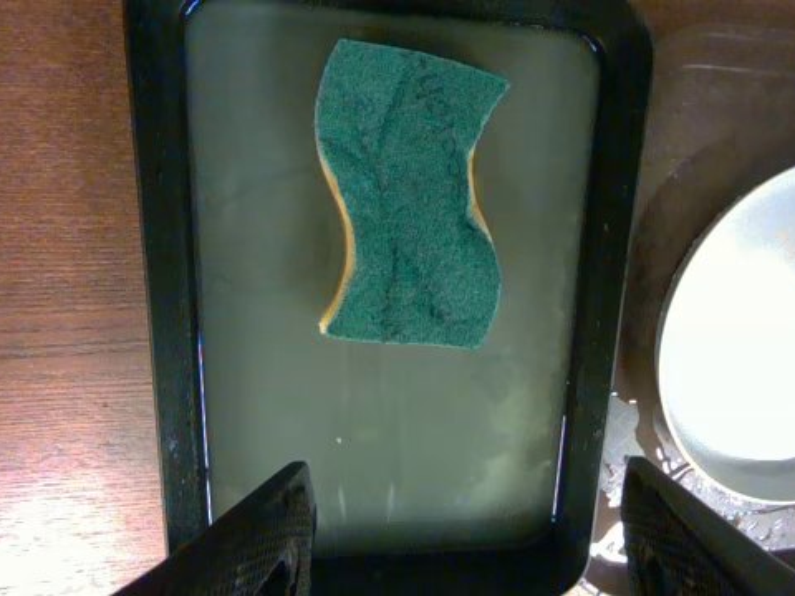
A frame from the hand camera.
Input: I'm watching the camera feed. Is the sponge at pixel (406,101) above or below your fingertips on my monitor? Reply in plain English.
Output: In the photo, the sponge at pixel (406,101) is above the fingertips.
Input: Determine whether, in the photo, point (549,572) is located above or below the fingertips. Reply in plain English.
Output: In the photo, point (549,572) is below the fingertips.
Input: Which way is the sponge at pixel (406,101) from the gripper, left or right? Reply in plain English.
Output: Left for the sponge.
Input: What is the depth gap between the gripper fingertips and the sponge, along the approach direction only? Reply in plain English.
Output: 5.7 inches more.
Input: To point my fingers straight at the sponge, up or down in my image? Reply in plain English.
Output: It's up.
